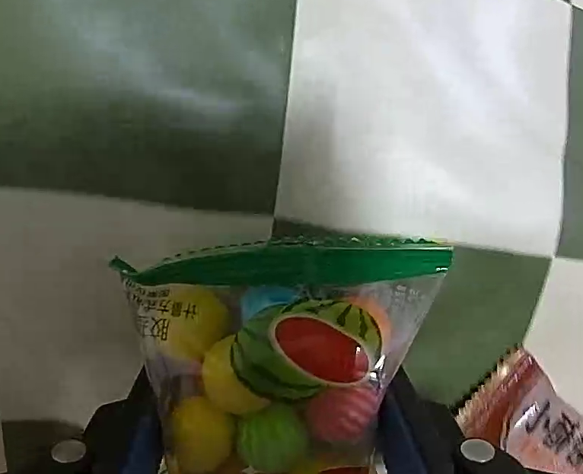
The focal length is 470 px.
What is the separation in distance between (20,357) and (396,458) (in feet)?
0.352

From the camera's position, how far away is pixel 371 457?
0.093 metres

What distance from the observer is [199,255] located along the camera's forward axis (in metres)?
0.086

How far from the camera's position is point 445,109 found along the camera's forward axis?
11.5 cm

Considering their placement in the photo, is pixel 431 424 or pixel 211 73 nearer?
pixel 431 424

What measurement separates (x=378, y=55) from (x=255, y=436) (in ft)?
0.310

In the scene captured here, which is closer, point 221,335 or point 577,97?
point 221,335

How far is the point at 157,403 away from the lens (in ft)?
0.295

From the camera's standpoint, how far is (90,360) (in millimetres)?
121

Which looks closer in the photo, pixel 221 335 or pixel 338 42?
pixel 221 335

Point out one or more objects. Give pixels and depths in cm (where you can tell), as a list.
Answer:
- clear candy bag [278,376]
- green-and-cream checked cloth [144,87]: 10.8 cm

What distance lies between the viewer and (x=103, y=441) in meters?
0.075

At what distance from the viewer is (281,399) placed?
86mm

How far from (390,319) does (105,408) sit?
6.0cm

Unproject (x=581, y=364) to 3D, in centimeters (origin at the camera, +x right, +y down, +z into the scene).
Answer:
(9.8, 4.2, 13.1)

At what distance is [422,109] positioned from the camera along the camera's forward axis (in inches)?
4.51

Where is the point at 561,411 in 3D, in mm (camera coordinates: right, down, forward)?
(93, 59, 132)
